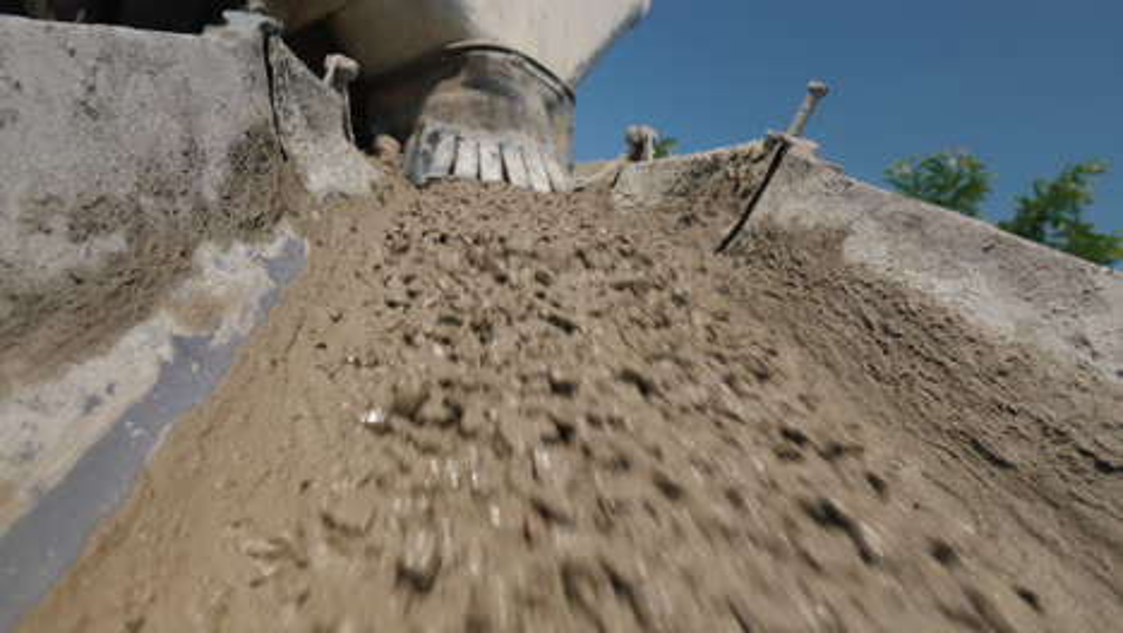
**Question:** check: width of the metal bolt at (341, 82) < 0.84 inches?
**Answer:** no

**Question:** How far is the metal bolt at (341, 82) from where the picture was taken in inches? Roughly is fine. Number only.
**Answer:** 25

